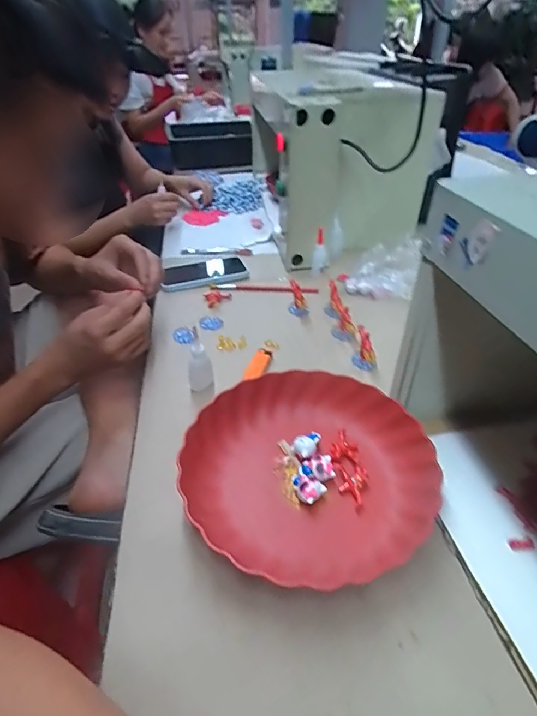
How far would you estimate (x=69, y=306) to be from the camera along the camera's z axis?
70.9 centimetres

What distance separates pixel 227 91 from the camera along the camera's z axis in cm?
209.3

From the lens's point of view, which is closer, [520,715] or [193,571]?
[520,715]

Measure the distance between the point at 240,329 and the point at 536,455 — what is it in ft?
1.384

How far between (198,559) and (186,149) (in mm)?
1290

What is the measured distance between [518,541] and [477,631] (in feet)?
0.285

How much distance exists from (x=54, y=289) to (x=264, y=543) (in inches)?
22.91

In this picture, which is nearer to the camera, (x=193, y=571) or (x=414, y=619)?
(x=414, y=619)

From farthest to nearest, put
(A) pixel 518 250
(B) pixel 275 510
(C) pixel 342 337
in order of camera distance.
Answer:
(C) pixel 342 337 > (B) pixel 275 510 > (A) pixel 518 250

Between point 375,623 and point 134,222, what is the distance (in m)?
0.893

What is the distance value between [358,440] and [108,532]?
29.5cm

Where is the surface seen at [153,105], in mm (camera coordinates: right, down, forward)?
(-571, -1258, 2068)

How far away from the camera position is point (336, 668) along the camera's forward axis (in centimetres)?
31.6

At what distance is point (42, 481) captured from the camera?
579 mm

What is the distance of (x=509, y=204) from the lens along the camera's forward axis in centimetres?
27.9

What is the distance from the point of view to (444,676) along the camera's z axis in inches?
12.02

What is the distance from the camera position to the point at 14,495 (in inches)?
22.09

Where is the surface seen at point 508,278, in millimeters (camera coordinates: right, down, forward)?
(159, -53, 275)

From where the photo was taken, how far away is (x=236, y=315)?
0.692m

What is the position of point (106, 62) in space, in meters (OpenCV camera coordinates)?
(-0.307, -0.559, 0.786)

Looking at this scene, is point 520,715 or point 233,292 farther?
point 233,292

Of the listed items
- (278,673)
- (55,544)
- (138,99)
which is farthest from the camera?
(138,99)

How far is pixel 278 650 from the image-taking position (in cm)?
32.6
